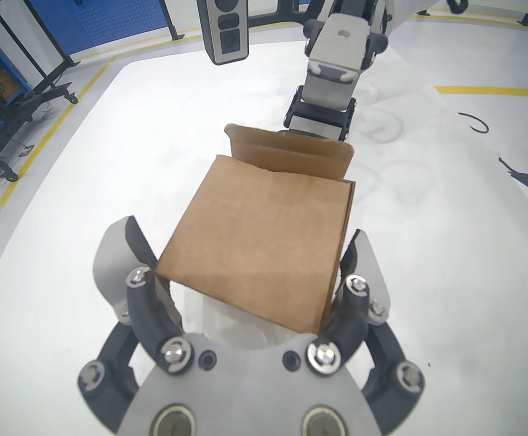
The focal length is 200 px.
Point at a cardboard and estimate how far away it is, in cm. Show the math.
Location: (257, 240)
Edges: (235, 307), (304, 136)
Apparent size = √((304 - 235)² + (307 - 136)²) = 184 px
Physical size ≈ 9.3 cm
Distance = focal length · physical size / apparent size = 200 · 9.3 / 184 = 10.1 cm
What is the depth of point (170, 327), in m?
0.069
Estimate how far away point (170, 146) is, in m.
0.267
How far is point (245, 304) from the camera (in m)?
0.091
